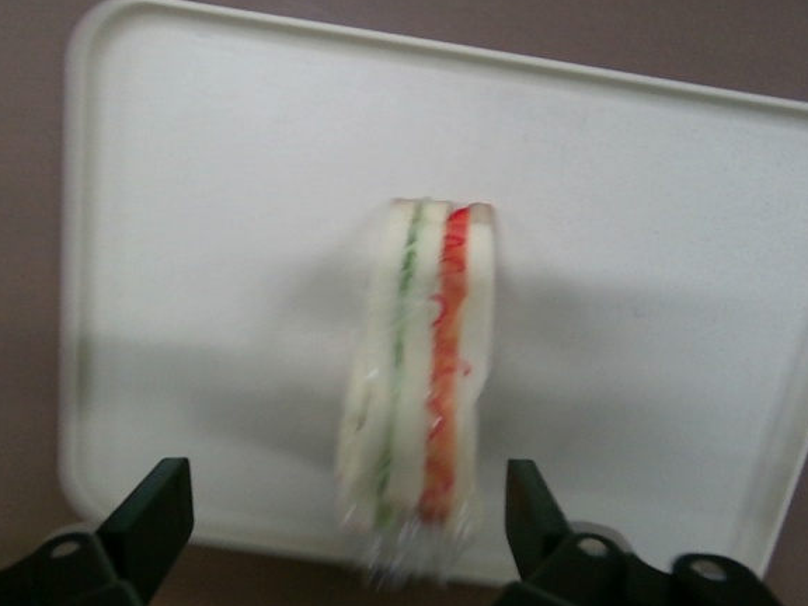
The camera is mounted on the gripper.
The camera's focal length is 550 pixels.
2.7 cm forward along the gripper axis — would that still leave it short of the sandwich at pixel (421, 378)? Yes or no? Yes
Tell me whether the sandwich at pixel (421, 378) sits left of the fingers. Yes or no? No
